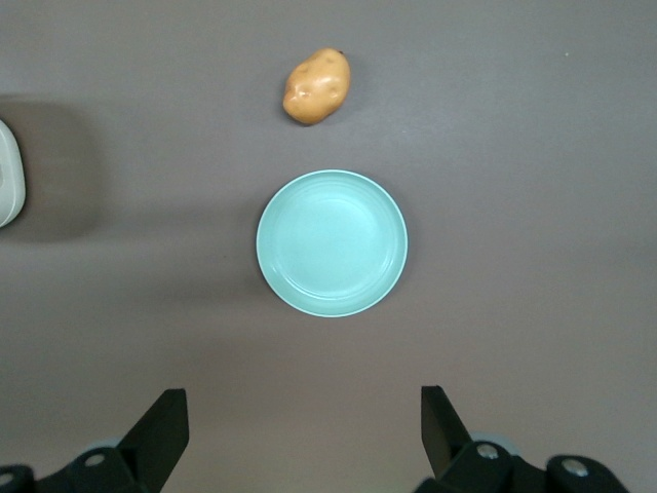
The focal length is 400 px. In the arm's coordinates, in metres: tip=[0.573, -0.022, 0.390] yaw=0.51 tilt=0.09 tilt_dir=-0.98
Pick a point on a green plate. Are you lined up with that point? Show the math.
Green plate: at (332, 241)
Where the gripper would land: (324, 225)
Error right in the image ≈ 0.010 m
Error up in the image ≈ -0.021 m
Image right, in the arm's axes = (cos(yaw), sin(yaw)) = (cos(0.51), sin(0.51)) = (0.873, 0.488)
Image up, in the arm's axes = (-sin(yaw), cos(yaw)) = (-0.488, 0.873)
Move = error right · image right + error up · image up = 0.010 · (0.873, 0.488) + (-0.021) · (-0.488, 0.873) = (0.019, -0.013) m
Goal = tip + move = (0.573, -0.022) + (0.019, -0.013) = (0.592, -0.035) m
Length of the move = √(0.019² + (-0.013)²) = 0.023 m
Lined up (within 0.02 m)? 0.023 ≥ 0.02, so no
